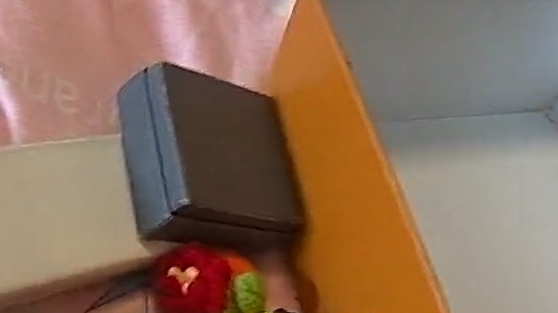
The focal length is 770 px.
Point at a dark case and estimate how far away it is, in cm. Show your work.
Location: (206, 159)
Endpoints: (191, 69), (225, 249)
Span in the image = √((225 - 191)² + (249 - 69)²) = 183 px
Actual span ≈ 8.2 cm
Distance = focal length · actual span / span in the image = 770 · 8.2 / 183 = 34.5 cm
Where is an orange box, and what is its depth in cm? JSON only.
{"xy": [360, 216], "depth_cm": 30.5}
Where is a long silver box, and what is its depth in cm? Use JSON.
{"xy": [15, 221], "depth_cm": 28.4}
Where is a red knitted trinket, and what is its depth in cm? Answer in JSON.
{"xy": [195, 282], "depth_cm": 32.1}
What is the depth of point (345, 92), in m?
0.31
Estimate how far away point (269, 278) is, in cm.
36.2
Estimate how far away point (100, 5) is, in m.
0.39
